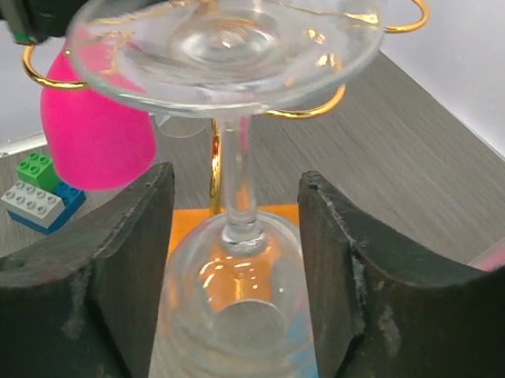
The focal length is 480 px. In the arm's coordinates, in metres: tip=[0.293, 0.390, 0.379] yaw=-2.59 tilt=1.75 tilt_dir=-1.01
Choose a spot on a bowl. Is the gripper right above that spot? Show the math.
Bowl: pixel (241, 302)
Going straight down, the gripper lands at: (233, 180)
Gap right in the image ≈ 0.004 m
Gap up in the image ≈ -0.016 m
Image right, in the arm's axes = (cos(yaw), sin(yaw)) = (cos(-2.59), sin(-2.59)) = (-0.852, -0.524)
Image up, in the arm's axes = (-sin(yaw), cos(yaw)) = (0.524, -0.852)
Move = gap right × image right + gap up × image up = 0.004 × (-0.852, -0.524) + (-0.016) × (0.524, -0.852) = (-0.012, 0.012) m
Goal = tip + move = (0.293, 0.390) + (-0.012, 0.012) = (0.281, 0.402) m
Length of the move = √((-0.012)² + 0.012²) = 0.017 m
Lined up (within 0.02 m)? 0.017 < 0.02, so yes
